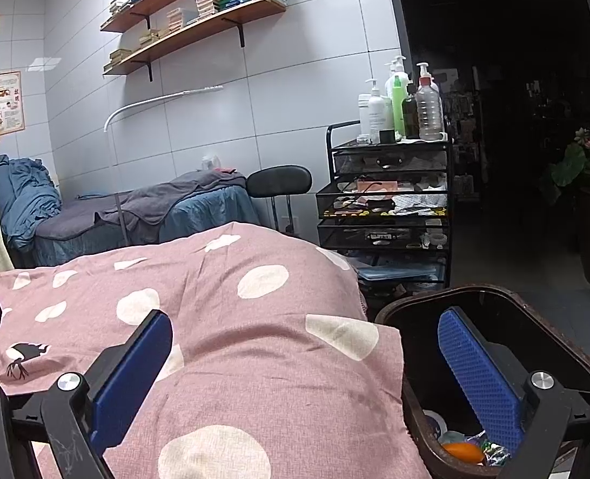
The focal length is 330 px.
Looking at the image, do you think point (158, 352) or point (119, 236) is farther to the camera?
point (119, 236)

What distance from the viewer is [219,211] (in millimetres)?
1296

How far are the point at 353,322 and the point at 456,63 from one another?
3.11m

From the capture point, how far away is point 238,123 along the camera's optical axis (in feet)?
5.16

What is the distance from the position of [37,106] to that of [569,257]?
4545mm

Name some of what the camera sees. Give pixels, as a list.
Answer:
- trash bin (585,376)

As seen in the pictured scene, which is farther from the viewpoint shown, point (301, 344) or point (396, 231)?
point (396, 231)

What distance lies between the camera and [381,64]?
3.924 feet

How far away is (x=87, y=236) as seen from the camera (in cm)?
122.6

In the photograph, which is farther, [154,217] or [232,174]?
[232,174]

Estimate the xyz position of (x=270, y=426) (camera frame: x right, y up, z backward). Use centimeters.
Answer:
(-1.7, -12.5, -19.8)

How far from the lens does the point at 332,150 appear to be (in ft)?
3.01

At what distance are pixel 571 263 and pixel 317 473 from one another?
2.21 metres

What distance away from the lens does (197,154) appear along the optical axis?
1743 millimetres

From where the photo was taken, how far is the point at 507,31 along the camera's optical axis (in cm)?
208.3

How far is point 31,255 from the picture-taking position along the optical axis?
1.60 metres

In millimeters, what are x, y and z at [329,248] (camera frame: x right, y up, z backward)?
(89, -23, -867)

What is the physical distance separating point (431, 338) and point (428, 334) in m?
0.01
